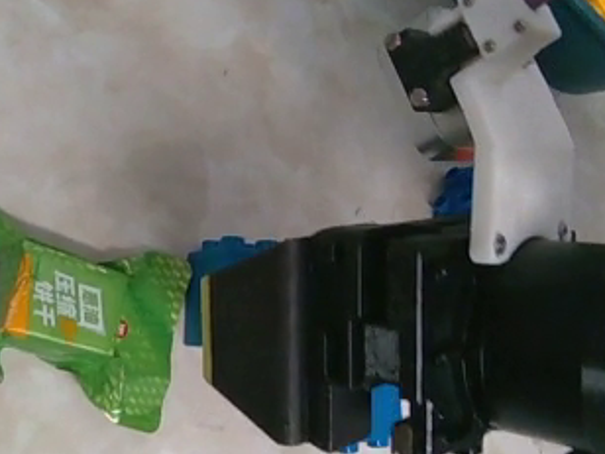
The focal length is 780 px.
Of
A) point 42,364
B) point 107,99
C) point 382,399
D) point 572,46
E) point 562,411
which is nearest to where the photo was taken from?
point 562,411

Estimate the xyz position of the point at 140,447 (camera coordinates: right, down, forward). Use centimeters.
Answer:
(-6.4, 8.6, 29.7)

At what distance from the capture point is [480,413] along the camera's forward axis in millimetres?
220

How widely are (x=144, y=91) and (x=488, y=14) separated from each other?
0.148m

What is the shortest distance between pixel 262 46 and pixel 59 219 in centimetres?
12.3

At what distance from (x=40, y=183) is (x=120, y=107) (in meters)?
0.047

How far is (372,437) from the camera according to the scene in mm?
232

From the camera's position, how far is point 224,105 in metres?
0.333

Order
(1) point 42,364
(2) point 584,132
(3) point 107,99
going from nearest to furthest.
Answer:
1. (1) point 42,364
2. (3) point 107,99
3. (2) point 584,132

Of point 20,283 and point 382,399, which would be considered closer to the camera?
point 382,399

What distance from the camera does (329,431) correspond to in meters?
0.219

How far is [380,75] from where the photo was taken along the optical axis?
0.384 m

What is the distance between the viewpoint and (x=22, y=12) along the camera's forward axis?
286 millimetres

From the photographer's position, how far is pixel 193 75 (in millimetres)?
326

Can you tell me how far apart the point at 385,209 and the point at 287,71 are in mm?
81

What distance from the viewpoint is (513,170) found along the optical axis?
0.706 feet

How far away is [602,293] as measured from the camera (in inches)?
7.76

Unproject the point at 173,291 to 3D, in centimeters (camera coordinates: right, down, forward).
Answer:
(-5.2, 2.6, 30.5)

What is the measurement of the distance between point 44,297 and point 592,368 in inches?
6.75

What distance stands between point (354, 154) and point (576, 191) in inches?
6.12

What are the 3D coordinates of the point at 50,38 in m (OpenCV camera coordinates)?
(-0.098, -0.074, 0.291)

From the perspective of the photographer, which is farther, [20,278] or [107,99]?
[107,99]

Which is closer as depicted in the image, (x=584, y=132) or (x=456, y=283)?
(x=456, y=283)
